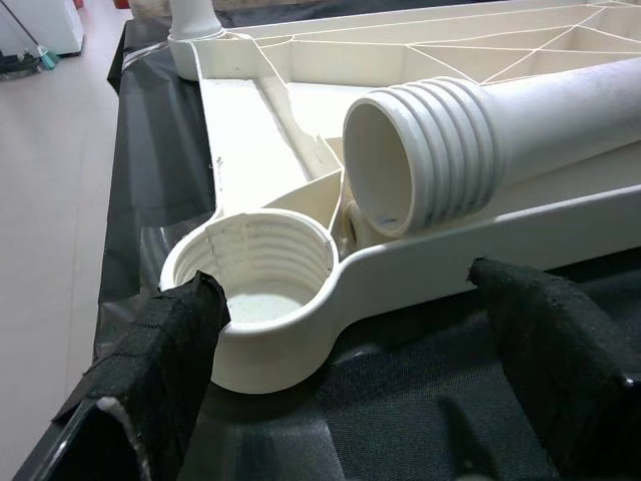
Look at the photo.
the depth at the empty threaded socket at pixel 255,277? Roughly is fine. Around 17 cm.
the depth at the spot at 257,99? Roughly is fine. Around 32 cm.
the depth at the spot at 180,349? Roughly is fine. Around 7 cm.
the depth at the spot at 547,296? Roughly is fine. Around 7 cm.
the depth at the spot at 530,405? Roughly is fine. Around 8 cm.
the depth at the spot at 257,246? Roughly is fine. Around 16 cm.
